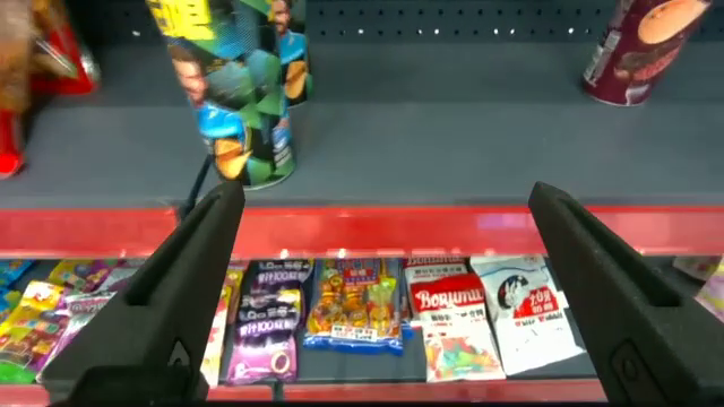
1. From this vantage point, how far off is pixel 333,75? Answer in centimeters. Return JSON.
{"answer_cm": 42.3}
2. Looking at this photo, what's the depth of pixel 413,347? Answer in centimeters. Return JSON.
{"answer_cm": 62.0}
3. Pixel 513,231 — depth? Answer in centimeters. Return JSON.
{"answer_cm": 28.4}
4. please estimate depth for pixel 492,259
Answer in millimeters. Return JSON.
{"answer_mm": 675}
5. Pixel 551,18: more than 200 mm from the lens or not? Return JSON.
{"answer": true}
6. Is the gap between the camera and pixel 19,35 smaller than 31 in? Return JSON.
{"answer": true}
